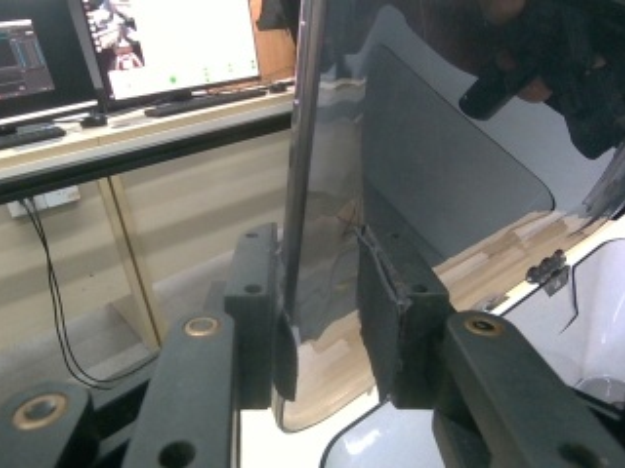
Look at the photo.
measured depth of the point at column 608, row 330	0.9 feet
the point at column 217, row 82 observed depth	5.2 feet
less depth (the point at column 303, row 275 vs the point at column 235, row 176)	The point at column 303, row 275
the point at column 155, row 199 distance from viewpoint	4.2 feet
